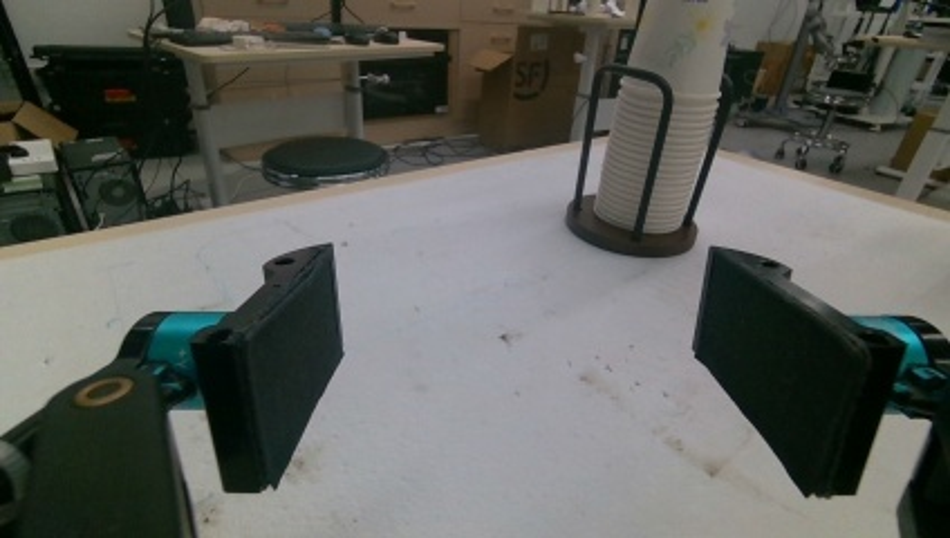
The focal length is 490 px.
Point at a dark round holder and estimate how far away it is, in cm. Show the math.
Location: (635, 243)
Endpoints: (629, 255), (665, 79)
Size in pixels = sqrt((665 - 629)^2 + (255 - 79)^2) = 180 px
True size: about 12.5 cm
Depth = focal length * true size / size in pixels = 490 * 12.5 / 180 = 34.0 cm
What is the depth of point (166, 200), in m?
1.850
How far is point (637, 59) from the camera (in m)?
0.335
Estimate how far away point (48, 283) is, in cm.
29.1
